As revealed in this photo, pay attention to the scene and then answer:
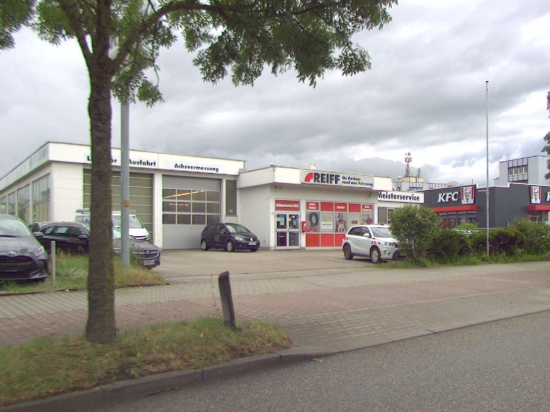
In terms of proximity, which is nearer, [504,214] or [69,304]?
[69,304]

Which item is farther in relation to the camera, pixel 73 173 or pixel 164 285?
pixel 73 173

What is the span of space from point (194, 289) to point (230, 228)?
17584 mm

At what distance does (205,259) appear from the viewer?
21.0 metres

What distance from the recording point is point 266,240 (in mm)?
29473

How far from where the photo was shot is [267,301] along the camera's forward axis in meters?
9.41

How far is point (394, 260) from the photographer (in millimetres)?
19639

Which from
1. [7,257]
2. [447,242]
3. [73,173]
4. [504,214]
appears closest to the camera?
[7,257]

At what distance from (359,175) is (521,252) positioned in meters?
11.1

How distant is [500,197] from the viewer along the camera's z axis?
50837mm

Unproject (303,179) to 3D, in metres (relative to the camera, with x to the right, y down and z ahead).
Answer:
(1.63, -1.47, 29.26)

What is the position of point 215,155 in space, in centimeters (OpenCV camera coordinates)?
(-361, -290, 3047)

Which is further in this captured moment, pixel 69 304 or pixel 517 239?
pixel 517 239

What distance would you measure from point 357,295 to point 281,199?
1947cm

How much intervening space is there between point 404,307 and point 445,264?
36.5ft

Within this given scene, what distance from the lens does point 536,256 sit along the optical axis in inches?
943

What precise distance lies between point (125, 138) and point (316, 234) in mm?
20226

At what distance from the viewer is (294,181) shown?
29.0m

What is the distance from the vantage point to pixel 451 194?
183 feet

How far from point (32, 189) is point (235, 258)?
15691 millimetres

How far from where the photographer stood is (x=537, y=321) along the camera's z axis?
27.6ft

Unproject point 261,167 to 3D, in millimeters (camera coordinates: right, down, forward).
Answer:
(-810, -2121, 29391)

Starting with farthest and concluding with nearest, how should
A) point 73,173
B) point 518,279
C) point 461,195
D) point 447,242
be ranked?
point 461,195
point 73,173
point 447,242
point 518,279
